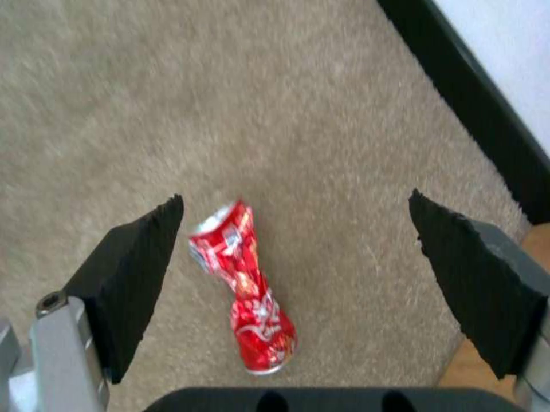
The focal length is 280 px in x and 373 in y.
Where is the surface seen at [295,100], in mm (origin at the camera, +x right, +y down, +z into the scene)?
(26, -98, 342)

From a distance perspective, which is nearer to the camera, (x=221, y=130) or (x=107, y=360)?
(x=107, y=360)

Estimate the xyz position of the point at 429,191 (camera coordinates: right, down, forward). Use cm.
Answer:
(19.3, -1.4, 34.6)

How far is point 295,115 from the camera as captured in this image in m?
0.338

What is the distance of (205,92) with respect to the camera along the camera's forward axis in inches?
12.98

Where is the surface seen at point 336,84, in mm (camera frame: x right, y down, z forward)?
(78, -117, 354)

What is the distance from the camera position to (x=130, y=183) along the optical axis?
29.9 centimetres

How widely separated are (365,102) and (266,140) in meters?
0.135

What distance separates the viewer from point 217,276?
298 millimetres

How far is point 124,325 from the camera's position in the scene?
3.13 inches

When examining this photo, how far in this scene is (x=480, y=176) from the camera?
0.362m

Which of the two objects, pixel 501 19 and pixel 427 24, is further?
pixel 427 24

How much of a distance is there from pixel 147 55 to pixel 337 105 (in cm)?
23.2

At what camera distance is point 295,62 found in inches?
13.94

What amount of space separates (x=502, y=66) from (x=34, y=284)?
1.725 feet

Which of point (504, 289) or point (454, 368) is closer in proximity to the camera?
point (504, 289)

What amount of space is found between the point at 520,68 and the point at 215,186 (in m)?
0.346

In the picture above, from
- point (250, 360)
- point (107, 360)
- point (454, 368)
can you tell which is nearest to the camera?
point (107, 360)

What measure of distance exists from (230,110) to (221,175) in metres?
0.062

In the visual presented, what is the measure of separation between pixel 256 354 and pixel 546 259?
32.4 cm

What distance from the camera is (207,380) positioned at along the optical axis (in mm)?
289

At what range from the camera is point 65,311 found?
0.066m

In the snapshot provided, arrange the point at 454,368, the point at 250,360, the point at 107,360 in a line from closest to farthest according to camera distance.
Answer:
1. the point at 107,360
2. the point at 250,360
3. the point at 454,368
